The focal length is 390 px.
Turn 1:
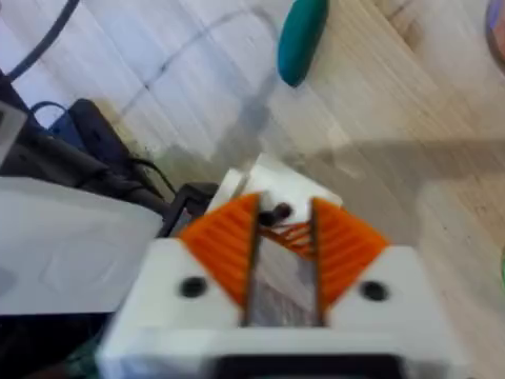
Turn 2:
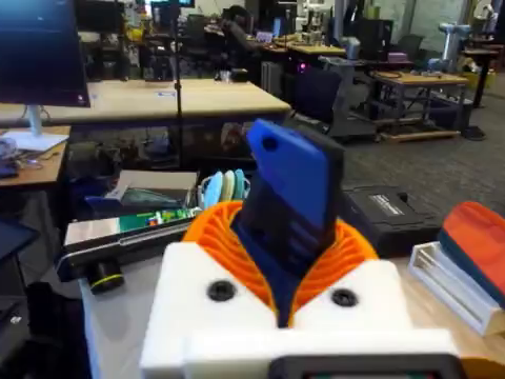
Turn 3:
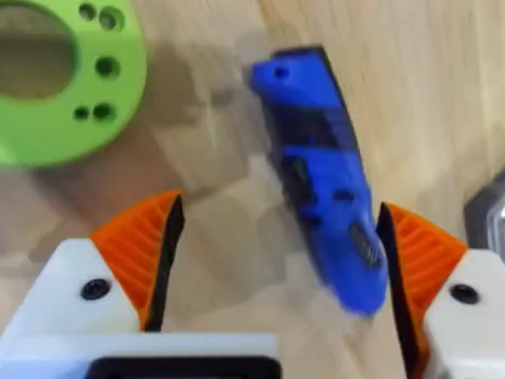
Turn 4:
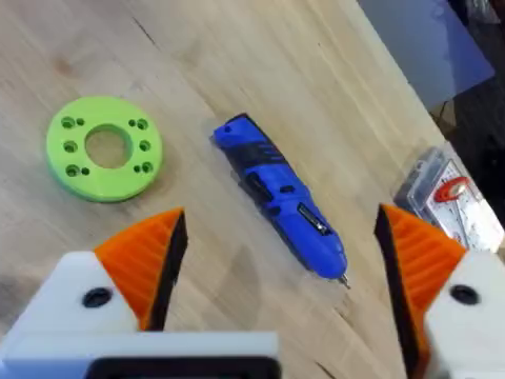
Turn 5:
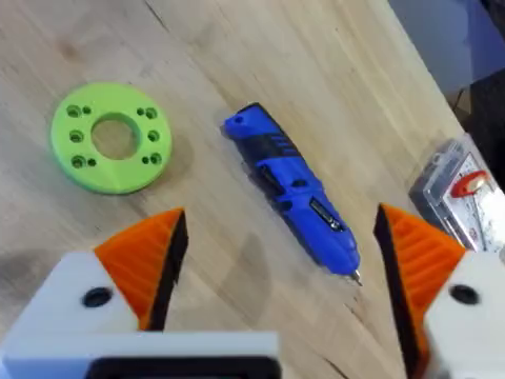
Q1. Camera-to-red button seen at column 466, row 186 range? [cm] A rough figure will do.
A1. 49 cm

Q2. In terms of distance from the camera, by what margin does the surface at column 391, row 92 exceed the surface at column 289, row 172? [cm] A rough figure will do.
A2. 15 cm

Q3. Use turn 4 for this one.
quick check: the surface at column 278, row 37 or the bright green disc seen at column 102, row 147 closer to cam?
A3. The bright green disc seen at column 102, row 147

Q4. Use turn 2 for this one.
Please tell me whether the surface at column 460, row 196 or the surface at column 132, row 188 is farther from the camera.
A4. The surface at column 460, row 196

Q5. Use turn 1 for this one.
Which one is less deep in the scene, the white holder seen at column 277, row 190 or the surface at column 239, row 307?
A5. The surface at column 239, row 307

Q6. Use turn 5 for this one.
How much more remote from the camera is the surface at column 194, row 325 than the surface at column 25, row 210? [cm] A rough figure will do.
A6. 5 cm

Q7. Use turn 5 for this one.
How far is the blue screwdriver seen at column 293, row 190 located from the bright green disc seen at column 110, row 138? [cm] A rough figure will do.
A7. 17 cm

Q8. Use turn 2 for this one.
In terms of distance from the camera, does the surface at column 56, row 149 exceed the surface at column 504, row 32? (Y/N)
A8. N

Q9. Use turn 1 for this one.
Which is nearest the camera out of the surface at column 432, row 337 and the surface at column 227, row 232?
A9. The surface at column 432, row 337

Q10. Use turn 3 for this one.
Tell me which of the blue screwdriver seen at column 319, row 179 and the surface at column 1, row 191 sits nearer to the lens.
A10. The surface at column 1, row 191

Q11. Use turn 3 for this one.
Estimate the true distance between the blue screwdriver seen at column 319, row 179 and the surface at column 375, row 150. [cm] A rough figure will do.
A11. 9 cm

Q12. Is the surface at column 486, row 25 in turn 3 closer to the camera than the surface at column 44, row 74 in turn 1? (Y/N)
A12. Y

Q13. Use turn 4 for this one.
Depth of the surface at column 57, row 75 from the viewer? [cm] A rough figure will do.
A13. 33 cm

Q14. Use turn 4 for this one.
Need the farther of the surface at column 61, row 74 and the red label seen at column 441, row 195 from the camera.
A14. The red label seen at column 441, row 195

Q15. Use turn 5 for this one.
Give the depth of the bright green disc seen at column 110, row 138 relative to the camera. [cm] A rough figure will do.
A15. 32 cm

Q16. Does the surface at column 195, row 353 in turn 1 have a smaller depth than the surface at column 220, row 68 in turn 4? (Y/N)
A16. Y

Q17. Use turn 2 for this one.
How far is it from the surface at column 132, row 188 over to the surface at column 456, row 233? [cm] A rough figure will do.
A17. 89 cm

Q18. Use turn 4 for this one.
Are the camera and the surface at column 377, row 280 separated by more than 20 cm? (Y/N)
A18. Y

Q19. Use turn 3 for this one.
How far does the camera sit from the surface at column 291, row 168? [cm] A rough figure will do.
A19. 22 cm

